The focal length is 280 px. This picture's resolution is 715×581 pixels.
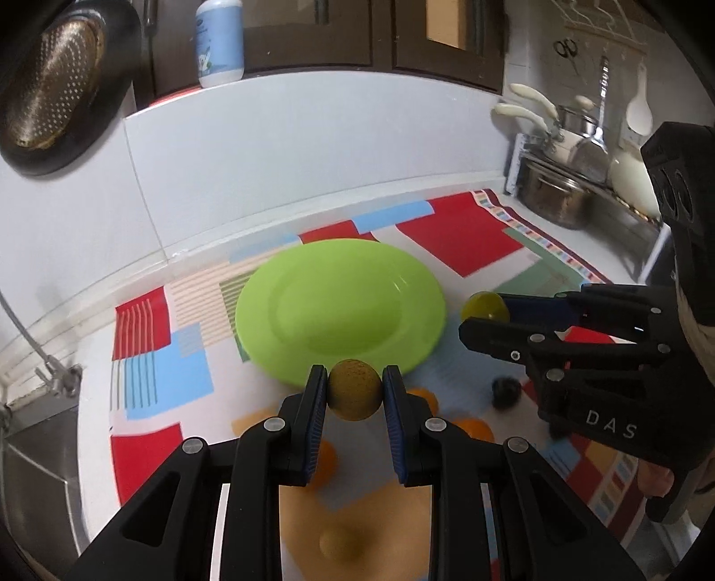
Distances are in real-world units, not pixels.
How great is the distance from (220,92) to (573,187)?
63.1cm

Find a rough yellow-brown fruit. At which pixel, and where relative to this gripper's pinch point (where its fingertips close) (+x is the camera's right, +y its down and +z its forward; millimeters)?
(355, 390), offset (1, 2, -20)

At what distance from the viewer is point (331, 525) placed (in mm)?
144

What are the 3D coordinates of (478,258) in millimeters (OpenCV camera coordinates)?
(179, -65, 364)

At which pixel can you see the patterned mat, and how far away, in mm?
[460,246], 386 mm

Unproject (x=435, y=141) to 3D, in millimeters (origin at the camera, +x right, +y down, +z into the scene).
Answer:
(144, -286, 411)

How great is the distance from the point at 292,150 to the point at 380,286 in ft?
0.692

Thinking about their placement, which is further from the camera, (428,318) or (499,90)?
(499,90)

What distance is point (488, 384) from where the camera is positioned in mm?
224

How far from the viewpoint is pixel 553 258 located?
0.373 meters

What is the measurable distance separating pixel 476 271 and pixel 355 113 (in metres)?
0.276

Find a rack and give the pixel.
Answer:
(629, 208)

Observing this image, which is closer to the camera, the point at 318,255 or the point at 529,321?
the point at 529,321

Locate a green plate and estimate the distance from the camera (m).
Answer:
[339,308], 0.290 m

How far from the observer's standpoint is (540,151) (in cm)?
45.0

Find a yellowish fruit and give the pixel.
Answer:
(341, 542)

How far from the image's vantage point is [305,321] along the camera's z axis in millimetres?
277

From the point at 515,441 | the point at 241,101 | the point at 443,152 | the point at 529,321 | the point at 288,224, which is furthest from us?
the point at 443,152

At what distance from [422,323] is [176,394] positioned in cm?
25.2

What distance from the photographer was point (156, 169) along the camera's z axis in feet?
0.760

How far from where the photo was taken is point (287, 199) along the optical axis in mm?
357

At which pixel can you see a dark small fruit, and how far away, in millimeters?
(507, 391), 192 millimeters

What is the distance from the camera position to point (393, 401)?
0.098 meters
